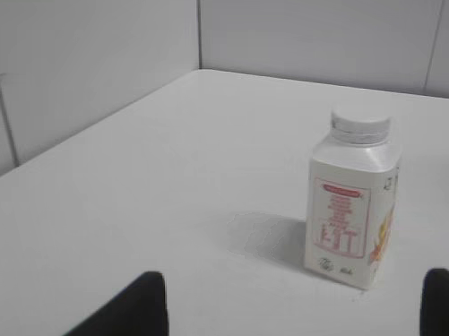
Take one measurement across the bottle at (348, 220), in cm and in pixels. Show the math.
Physical size ≈ 14.2 cm
Edge pixels: (343, 283), (359, 114)
Size in pixels = sqrt((359 - 343)^2 + (283 - 114)^2) = 170 px
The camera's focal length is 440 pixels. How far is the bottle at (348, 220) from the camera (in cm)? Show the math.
Distance from the camera = focal length * physical size / size in pixels = 440 * 14.2 / 170 = 36.8 cm
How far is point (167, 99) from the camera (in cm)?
73.7
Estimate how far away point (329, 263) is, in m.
0.370
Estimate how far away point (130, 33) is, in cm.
68.0
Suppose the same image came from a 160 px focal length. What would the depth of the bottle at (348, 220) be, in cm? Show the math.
Distance from the camera = focal length * physical size / size in pixels = 160 * 14.2 / 170 = 13.4 cm
